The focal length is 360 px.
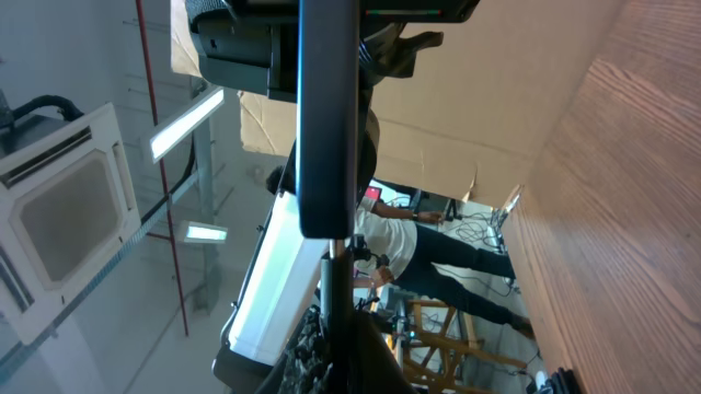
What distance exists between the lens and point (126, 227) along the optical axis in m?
2.549

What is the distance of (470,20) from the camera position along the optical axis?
664 millimetres

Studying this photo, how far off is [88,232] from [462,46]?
2.442 m

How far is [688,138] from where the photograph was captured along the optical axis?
0.422 metres

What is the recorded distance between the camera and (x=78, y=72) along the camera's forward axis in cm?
271.0

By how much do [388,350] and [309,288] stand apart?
232 millimetres

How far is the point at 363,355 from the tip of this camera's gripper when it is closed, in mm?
29

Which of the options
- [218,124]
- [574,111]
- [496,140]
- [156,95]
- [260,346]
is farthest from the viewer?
[218,124]

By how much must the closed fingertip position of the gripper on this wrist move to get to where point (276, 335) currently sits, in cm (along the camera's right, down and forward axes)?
(-6.2, 8.8, 21.6)

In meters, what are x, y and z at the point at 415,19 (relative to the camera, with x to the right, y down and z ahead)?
(0.026, -0.067, 0.134)

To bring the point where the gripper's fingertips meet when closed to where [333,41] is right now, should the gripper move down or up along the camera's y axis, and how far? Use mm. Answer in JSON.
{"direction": "up", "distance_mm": 59}

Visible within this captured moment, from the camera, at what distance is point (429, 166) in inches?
32.54

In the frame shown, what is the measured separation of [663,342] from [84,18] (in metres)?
3.567

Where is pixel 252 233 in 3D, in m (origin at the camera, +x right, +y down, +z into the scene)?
(-1.325, 0.536, 4.976)

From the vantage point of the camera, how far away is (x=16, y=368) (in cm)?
251.9

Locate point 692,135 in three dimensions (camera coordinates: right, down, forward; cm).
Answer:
(40.9, -7.1, 41.8)

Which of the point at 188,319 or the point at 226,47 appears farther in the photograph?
the point at 188,319

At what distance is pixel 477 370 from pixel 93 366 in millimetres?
3521

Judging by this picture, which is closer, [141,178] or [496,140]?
[496,140]

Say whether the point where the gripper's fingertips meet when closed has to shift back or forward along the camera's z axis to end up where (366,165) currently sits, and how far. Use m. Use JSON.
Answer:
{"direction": "forward", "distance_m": 0.141}

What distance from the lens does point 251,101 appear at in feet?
2.534

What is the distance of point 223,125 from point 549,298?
14.422 feet

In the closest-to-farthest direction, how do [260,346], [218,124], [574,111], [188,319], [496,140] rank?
[260,346], [574,111], [496,140], [218,124], [188,319]

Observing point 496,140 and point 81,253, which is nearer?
point 496,140

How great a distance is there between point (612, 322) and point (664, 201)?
6.58 inches

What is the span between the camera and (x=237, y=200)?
486.7 centimetres

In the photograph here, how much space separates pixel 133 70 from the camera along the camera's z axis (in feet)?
10.607
